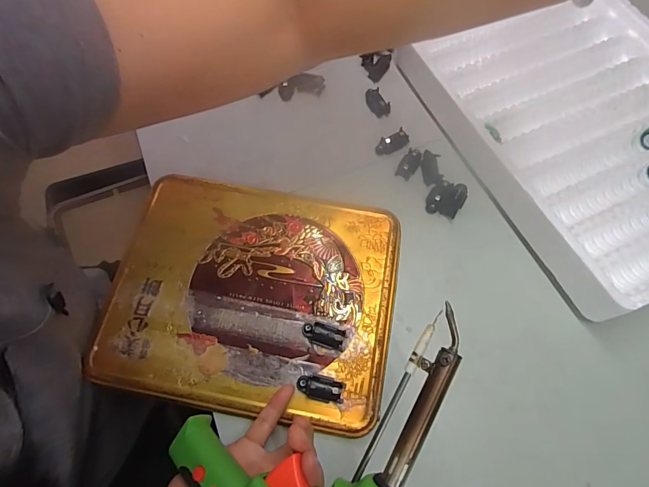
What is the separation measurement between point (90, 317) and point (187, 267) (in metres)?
0.085

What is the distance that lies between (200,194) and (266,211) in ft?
0.219

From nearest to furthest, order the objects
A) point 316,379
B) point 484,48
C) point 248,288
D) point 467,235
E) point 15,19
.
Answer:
point 15,19, point 316,379, point 248,288, point 467,235, point 484,48

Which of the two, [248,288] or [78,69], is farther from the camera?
[248,288]

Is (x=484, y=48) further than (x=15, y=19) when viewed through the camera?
Yes

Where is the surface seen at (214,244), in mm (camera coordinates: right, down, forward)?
(-99, 1, 342)

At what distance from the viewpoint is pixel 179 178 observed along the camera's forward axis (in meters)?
0.369

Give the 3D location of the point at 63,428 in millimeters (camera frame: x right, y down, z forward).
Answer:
(-188, 133, 274)

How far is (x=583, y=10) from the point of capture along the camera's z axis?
0.425 metres

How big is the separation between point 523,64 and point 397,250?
0.253 metres

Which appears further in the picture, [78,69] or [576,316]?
[576,316]

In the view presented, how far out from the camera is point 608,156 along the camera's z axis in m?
0.365

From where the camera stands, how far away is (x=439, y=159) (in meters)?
0.380

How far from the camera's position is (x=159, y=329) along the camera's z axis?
0.313 meters

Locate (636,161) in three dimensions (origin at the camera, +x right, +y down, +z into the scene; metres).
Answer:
(0.299, -0.079, 0.365)

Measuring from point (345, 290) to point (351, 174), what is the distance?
0.133 metres

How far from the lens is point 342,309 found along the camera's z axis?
32.0cm

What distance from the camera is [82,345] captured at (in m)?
0.302

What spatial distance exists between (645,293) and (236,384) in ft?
1.057

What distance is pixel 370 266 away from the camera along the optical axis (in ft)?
1.104

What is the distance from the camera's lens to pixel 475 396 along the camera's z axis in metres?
0.310

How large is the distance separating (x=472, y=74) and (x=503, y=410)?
324mm

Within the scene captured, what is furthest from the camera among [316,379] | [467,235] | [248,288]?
[467,235]
